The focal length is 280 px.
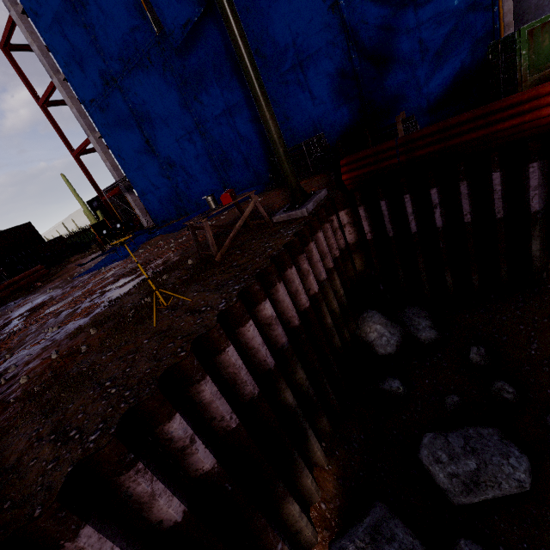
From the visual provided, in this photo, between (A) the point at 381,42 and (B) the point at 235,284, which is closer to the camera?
(B) the point at 235,284

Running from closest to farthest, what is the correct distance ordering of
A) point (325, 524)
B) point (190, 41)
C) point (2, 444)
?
point (2, 444)
point (325, 524)
point (190, 41)

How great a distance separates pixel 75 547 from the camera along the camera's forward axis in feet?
6.97

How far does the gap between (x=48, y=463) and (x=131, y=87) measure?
18075 mm

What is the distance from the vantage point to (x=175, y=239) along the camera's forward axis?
11.4m

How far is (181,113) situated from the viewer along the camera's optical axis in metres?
14.3

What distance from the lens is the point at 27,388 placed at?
410cm

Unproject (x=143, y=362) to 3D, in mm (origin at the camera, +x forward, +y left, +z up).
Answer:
(3447, 1643, -1093)

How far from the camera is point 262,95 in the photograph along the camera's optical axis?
6.09 m

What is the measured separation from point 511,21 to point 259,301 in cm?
1273

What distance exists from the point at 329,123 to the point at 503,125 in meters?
7.80

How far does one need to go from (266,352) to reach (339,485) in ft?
10.5

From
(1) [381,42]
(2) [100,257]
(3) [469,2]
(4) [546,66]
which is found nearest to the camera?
(4) [546,66]

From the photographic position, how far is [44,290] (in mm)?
14570

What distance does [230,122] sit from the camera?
13.3 meters

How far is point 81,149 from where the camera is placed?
22.6 metres

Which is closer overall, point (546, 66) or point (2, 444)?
point (2, 444)

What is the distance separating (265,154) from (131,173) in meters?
10.6

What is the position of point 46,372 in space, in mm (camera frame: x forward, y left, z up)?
(4332, 3594, -1537)

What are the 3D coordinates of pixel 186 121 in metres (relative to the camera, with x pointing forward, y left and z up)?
(14.43, 4.62, 8.05)

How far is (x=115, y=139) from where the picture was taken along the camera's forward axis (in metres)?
17.5

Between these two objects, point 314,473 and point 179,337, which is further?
point 314,473

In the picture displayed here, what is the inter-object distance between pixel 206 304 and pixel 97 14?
703 inches
